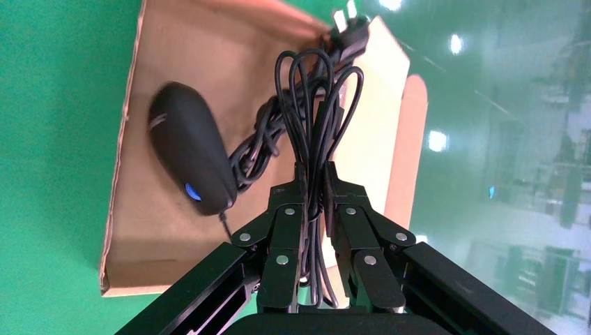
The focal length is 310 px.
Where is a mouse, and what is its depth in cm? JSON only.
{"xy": [185, 137], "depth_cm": 23.3}
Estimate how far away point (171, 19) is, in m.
0.25
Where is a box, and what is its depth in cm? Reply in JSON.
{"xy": [210, 43], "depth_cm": 27.1}
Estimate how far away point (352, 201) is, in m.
0.12
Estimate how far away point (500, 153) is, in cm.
68.3
